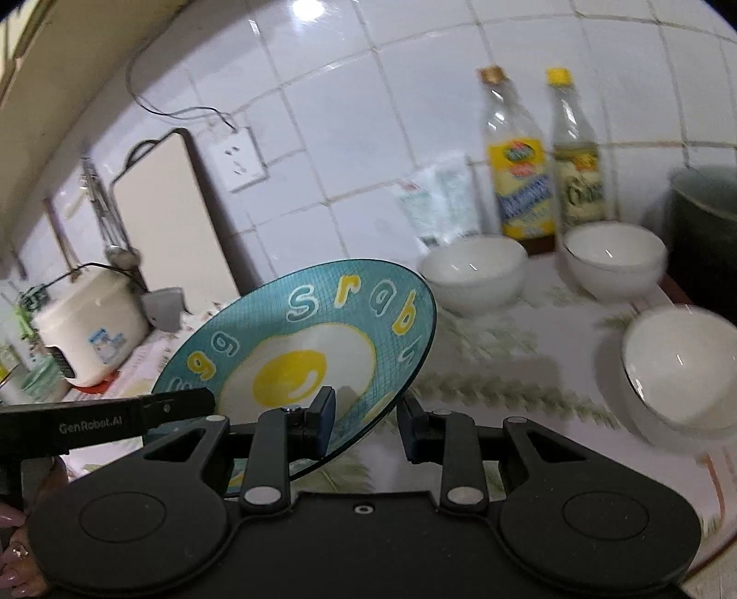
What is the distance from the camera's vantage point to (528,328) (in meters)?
0.318

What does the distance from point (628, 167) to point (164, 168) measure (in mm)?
789

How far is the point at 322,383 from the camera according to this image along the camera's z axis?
184 millimetres

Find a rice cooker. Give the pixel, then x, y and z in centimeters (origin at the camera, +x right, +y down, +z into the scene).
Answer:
[88, 326], at (-57.5, 1.7, 54.6)

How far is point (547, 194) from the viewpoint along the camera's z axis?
0.379 meters

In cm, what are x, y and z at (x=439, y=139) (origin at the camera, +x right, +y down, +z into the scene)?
(10.7, -25.4, 43.0)

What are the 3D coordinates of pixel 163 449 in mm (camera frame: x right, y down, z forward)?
(-50, 32, 70)

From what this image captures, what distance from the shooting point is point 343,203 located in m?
0.523

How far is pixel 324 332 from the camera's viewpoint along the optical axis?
0.221m

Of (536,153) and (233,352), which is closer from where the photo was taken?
(233,352)

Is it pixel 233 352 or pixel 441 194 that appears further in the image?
pixel 441 194

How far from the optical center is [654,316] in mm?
185

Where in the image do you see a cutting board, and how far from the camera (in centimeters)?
(170, 217), 56.6 centimeters

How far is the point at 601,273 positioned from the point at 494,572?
31.4 centimetres

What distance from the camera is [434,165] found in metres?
0.437

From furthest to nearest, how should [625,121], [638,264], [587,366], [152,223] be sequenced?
[152,223]
[625,121]
[638,264]
[587,366]

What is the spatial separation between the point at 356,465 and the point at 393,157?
41.2 cm

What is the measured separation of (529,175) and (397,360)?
0.345 metres

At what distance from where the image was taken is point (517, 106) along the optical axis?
0.338 metres
